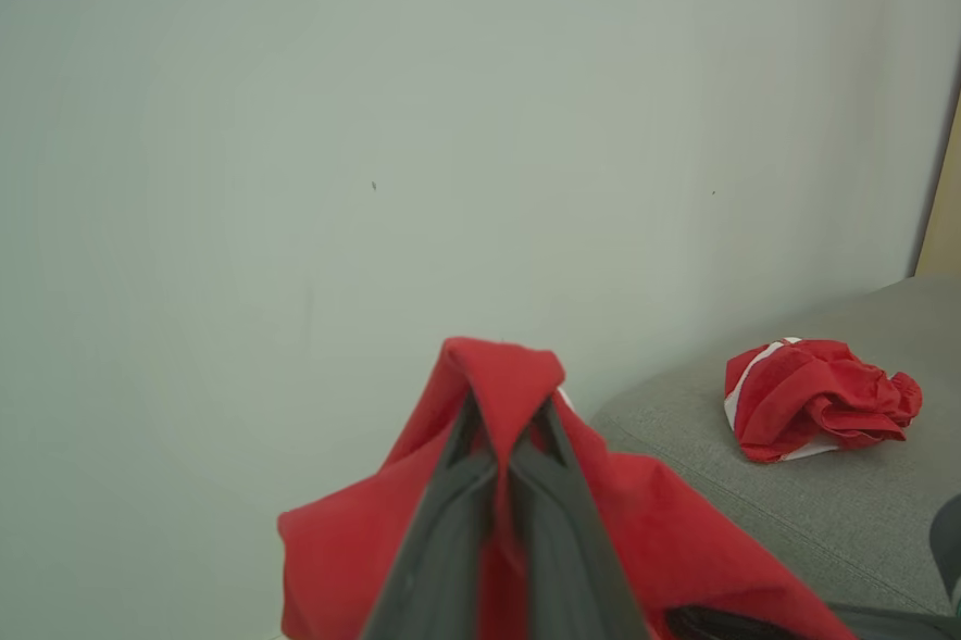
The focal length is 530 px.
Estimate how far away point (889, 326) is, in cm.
77.8
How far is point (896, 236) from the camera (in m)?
1.253
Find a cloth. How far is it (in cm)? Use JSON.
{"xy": [814, 402], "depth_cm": 47.2}
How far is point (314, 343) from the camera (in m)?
0.554
